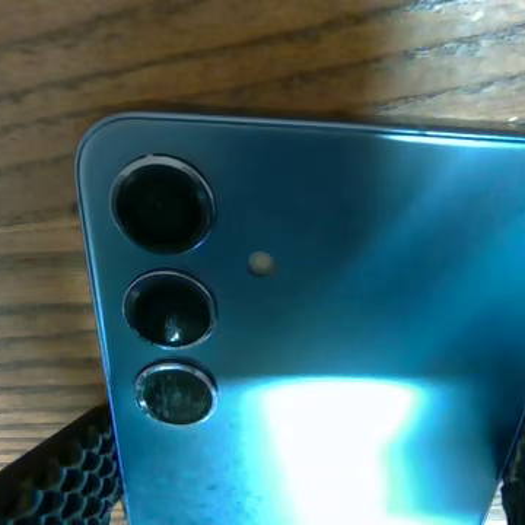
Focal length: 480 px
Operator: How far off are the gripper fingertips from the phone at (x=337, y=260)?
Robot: 42 millimeters
